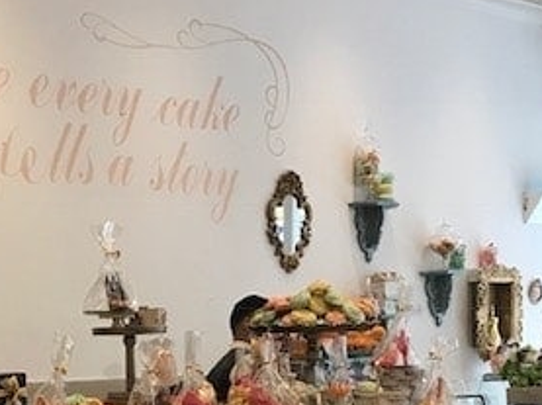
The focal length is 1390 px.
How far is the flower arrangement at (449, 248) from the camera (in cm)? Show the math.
Opposite edges: (432, 234), (463, 269)
True size ≈ 25.2 cm
Apparent size = sqrt((463 - 432)^2 + (269 - 234)^2) = 47 px
Depth = focal length * true size / apparent size = 1390 * 25.2 / 47 = 745.3 cm
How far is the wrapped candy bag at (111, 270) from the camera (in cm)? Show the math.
Opposite edges: (114, 222), (96, 317)
True size ≈ 27.1 cm
Apparent size = sqrt((114 - 96)^2 + (317 - 222)^2) = 97 px
Depth = focal length * true size / apparent size = 1390 * 27.1 / 97 = 388.3 cm
